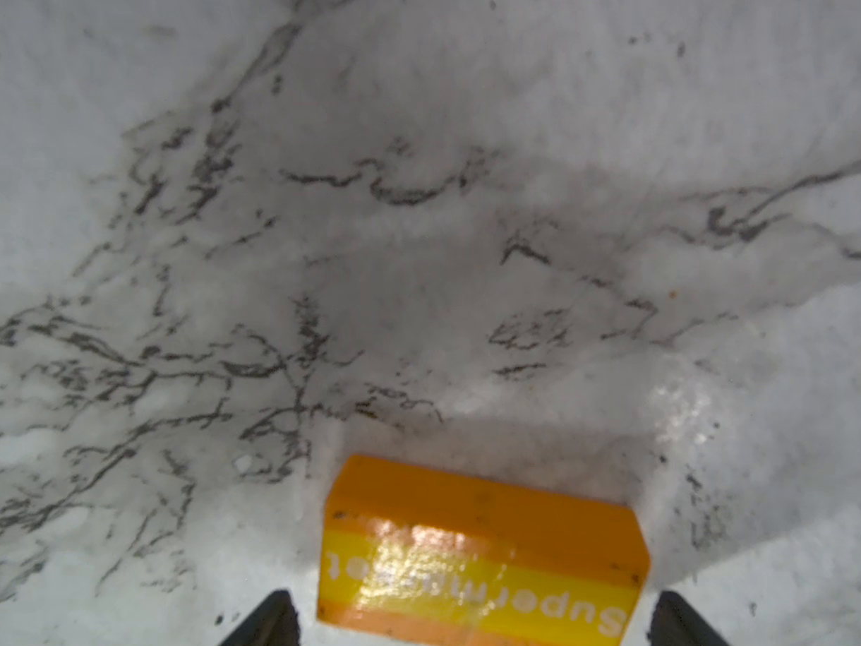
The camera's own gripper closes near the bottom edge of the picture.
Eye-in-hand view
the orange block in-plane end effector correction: right: 0.2 cm, up: 1.8 cm
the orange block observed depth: 8.3 cm
